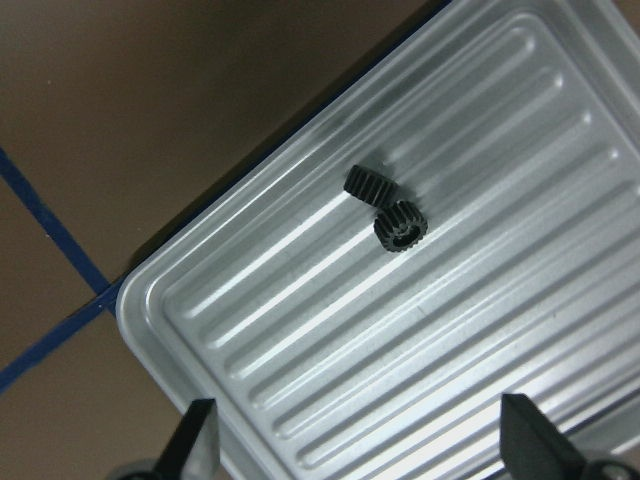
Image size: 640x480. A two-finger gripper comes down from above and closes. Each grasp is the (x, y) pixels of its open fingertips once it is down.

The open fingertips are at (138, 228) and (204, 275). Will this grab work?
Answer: Yes

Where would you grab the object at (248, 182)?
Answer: [[135, 236], [212, 270]]

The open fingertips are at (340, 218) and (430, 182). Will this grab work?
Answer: Yes

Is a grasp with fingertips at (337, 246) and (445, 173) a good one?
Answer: Yes

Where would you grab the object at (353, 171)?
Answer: [[346, 231], [428, 177]]

